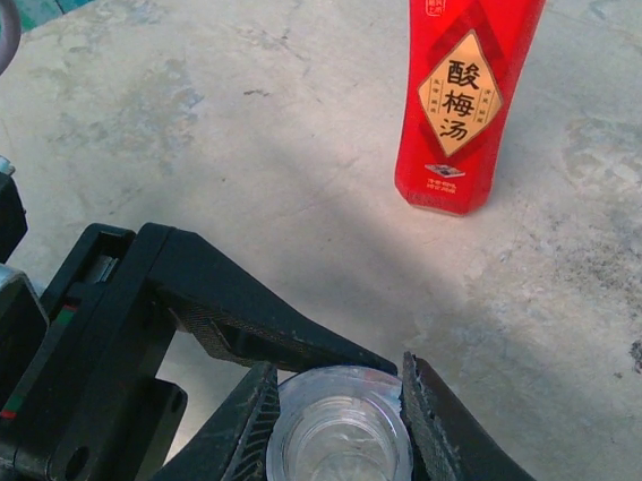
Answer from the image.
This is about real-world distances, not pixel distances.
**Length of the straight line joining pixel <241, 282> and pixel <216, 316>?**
1.2 cm.

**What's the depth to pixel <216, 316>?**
13.2 cm.

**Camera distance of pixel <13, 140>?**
37.2 cm.

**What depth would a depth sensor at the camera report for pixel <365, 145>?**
33.3 cm.

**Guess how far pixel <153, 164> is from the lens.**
34.3 cm.

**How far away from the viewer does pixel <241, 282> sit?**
13.4 cm.

